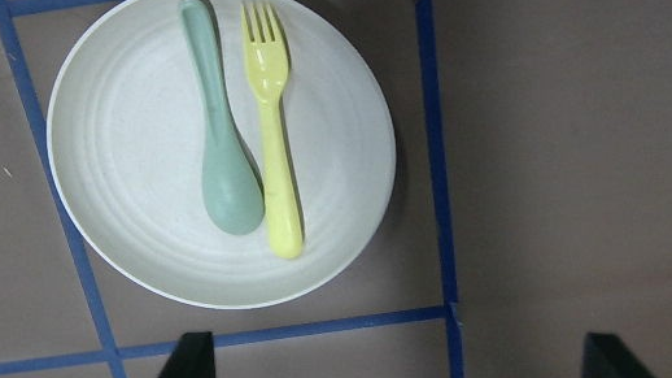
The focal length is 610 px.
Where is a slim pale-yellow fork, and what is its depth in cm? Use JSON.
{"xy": [267, 55], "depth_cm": 35.0}
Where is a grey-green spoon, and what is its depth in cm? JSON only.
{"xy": [232, 194], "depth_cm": 37.4}
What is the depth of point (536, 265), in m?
0.414
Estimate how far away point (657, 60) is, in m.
0.365
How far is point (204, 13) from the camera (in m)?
0.335
